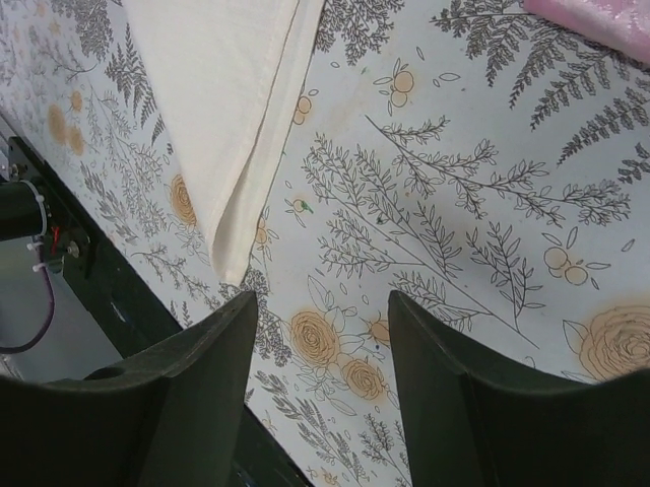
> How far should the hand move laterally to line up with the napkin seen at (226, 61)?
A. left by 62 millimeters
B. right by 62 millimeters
A
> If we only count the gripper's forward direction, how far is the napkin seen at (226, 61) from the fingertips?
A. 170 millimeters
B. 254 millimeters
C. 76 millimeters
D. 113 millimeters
A
